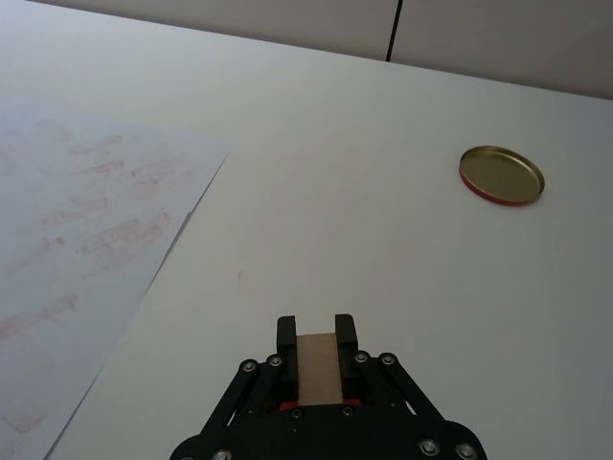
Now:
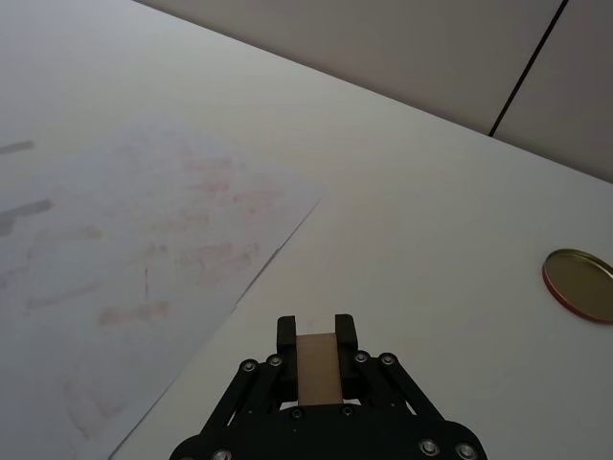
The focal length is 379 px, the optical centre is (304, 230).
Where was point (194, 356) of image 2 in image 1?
[118, 342]
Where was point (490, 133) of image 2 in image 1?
[387, 58]
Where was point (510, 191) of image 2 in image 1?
[415, 107]
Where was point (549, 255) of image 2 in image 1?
[461, 157]
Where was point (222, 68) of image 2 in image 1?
[93, 45]
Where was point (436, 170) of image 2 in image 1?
[340, 102]
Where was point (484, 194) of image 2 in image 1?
[391, 115]
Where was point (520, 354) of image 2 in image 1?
[452, 252]
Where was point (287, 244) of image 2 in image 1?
[200, 206]
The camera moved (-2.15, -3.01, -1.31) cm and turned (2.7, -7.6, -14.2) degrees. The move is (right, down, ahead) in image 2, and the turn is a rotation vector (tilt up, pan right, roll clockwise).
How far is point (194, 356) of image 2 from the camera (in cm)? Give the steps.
Match in image 1: (118, 342)
Lens distortion: small
Without the rotation = (118, 342) rotated by (-2.7, 7.6, 14.2) degrees = (152, 313)
Parallax in y = 313 − 356 = -43 px
Pixels from centre = 313 − 230 = 83 px
Depth = (focal length × move down − pixels from centre × move ahead) / parallax = (379 × (-3.01) − 83 × (-1.31)) / (-43) = (-1140.79 − (-108.73)) / (-43) = -1032.06 / (-43) = 24.0 cm
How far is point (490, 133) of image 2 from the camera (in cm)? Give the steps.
Match in image 1: (387, 58)
Lens distortion: small
Without the rotation = (387, 58) rotated by (-2.7, 7.6, 14.2) degrees = (478, 104)
Parallax in y = 104 − 133 = -29 px
Pixels from centre = 104 − 230 = -126 px
Depth = (focal length × move down − pixels from centre × move ahead) / parallax = (379 × (-3.01) − (-126) × (-1.31)) / (-29) = (-1140.79 − 165.06) / (-29) = -1305.85 / (-29) = 45.0 cm
